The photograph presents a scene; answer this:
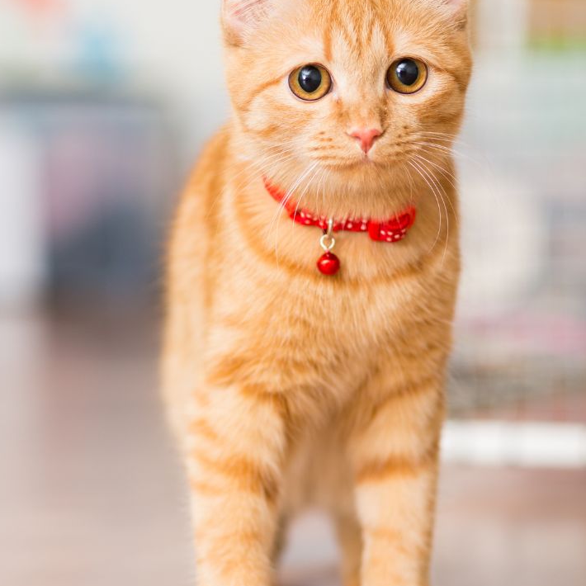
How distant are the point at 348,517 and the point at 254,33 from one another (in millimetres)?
540

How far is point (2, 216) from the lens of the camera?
4.91 m

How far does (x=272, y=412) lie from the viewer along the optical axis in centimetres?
126

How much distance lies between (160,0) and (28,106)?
782 mm

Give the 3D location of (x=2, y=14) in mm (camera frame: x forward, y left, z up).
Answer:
(5555, 1175, 1124)

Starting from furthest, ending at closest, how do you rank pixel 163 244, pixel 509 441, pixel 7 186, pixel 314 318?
1. pixel 7 186
2. pixel 509 441
3. pixel 163 244
4. pixel 314 318

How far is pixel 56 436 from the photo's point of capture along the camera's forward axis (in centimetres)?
249

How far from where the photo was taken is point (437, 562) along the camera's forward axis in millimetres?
1663

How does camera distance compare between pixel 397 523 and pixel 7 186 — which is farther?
pixel 7 186

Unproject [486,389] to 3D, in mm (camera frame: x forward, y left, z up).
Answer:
(2278, -319, -158)

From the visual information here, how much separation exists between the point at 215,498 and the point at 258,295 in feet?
0.62

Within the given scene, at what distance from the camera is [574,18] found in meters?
2.43

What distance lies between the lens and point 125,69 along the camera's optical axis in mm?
5541

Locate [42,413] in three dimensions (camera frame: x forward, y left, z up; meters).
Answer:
(2.72, 0.49, -0.24)

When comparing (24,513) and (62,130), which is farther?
(62,130)

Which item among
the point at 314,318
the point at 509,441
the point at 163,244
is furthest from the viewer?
the point at 509,441

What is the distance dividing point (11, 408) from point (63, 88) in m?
2.81

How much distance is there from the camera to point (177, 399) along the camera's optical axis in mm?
1515

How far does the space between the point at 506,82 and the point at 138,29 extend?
3.35 meters

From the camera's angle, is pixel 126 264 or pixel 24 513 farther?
pixel 126 264

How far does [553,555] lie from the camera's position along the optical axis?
1686 millimetres

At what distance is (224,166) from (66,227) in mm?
3762

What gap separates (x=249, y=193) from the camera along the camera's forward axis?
1301 millimetres
